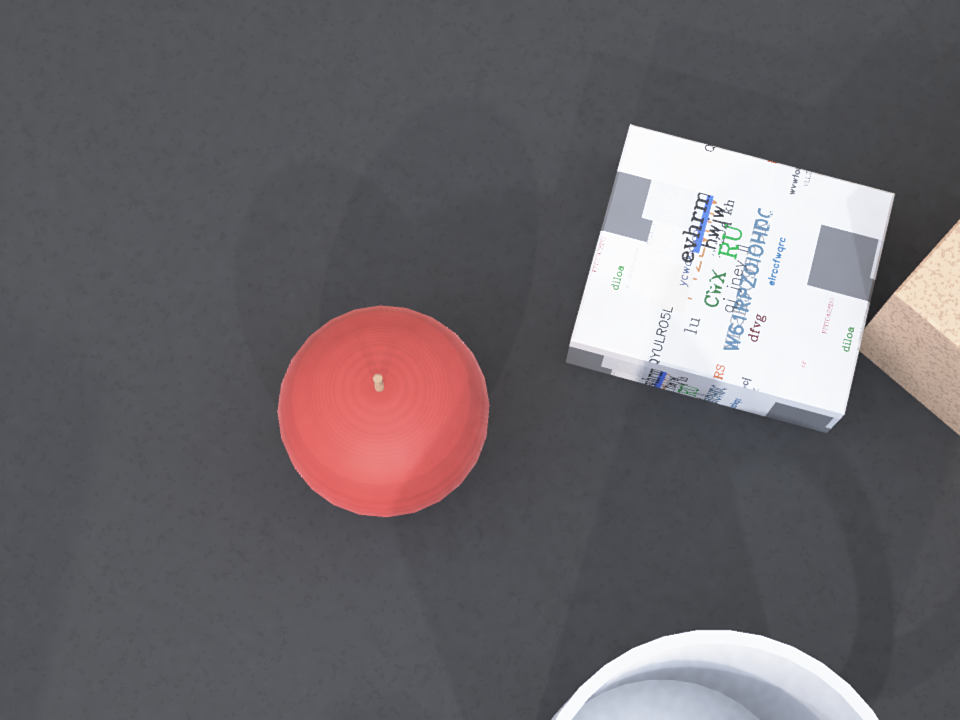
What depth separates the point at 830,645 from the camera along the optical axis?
50.5 cm

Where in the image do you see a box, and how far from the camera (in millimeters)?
[732,279], 506 millimeters

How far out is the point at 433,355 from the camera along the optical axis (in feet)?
1.551

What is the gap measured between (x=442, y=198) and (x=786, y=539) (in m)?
0.151

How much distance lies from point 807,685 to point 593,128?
21.1 cm

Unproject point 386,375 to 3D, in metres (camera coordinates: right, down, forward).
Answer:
(-0.026, 0.004, 0.467)

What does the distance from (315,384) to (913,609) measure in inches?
7.55

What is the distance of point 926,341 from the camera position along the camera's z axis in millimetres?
485

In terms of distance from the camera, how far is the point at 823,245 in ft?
1.670

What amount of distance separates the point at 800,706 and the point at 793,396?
0.328 ft

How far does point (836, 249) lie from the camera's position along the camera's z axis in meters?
0.509

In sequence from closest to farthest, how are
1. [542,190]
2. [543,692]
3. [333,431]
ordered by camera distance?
[333,431] < [543,692] < [542,190]

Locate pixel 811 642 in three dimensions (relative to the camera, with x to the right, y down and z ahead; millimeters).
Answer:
(99, 84, 505)

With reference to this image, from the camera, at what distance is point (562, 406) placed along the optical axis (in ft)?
1.715

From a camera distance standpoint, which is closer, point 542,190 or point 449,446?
point 449,446

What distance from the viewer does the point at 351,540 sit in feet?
1.678

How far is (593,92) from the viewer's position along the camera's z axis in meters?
0.550

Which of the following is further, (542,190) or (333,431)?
(542,190)
